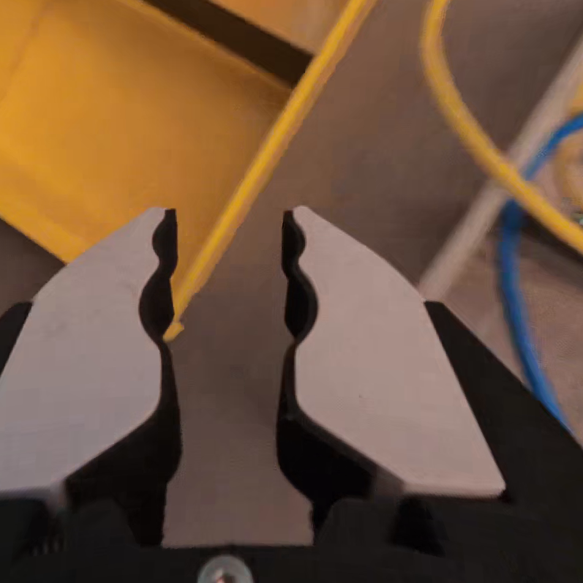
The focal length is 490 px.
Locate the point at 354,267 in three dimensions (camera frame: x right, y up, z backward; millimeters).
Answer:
(12, 6, -107)

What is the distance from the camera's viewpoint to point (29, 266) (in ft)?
1.017

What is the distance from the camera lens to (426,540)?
0.213 feet

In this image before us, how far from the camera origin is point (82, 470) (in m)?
0.065

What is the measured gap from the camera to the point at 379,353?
0.087m

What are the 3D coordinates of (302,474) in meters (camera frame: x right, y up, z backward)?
(0.001, -0.027, -0.078)

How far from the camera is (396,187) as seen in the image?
0.285 meters

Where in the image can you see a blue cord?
(536,387)

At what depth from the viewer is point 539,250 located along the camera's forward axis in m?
0.282

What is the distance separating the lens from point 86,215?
11.82 inches

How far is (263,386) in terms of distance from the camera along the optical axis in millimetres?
305
